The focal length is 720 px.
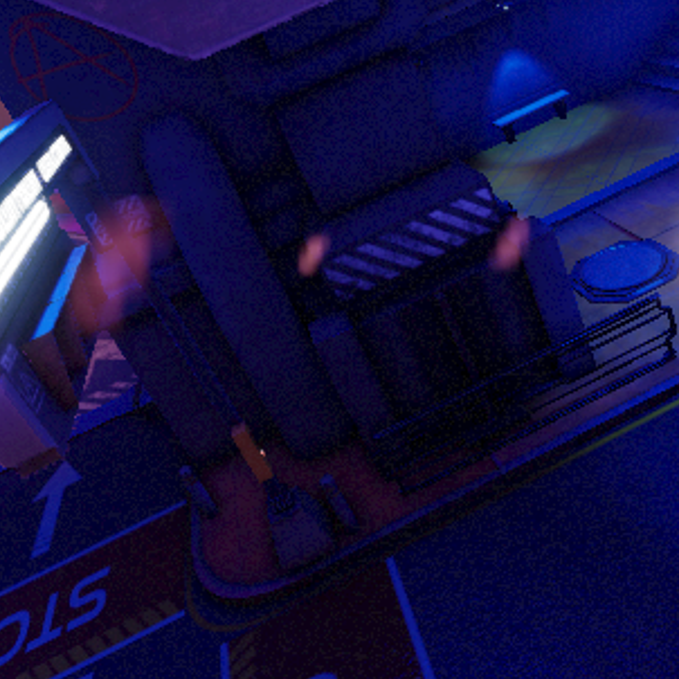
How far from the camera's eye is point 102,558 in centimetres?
1374

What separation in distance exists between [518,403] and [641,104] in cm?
1325

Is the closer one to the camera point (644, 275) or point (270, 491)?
point (270, 491)

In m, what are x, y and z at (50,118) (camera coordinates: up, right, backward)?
(2.39, -3.04, -7.68)

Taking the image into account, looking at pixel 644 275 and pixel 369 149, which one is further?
pixel 644 275

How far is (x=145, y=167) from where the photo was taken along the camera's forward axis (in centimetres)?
1177

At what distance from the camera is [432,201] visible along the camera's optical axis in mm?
10706

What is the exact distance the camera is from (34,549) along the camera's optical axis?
48.8 feet

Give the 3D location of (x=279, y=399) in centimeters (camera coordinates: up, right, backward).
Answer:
(-92, -95, -1244)

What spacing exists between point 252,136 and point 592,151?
10.6 metres

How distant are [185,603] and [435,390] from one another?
16.5 ft

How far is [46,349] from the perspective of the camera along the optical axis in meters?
4.81

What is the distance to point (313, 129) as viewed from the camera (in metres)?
10.1

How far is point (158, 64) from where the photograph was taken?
37.0 feet

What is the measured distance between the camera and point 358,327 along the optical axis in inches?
430

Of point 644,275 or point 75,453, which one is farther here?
point 75,453

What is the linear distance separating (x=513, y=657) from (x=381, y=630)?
1862 millimetres

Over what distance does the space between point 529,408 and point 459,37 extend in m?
13.0

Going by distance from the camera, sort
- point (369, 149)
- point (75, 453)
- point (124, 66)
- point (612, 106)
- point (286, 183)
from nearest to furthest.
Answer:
point (369, 149) → point (124, 66) → point (286, 183) → point (75, 453) → point (612, 106)

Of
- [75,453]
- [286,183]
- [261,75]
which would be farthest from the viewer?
[75,453]

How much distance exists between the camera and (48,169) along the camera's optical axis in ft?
23.0

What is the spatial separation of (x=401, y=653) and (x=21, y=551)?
28.7 feet

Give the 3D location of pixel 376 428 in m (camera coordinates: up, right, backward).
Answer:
(-1.32, 0.63, -11.57)
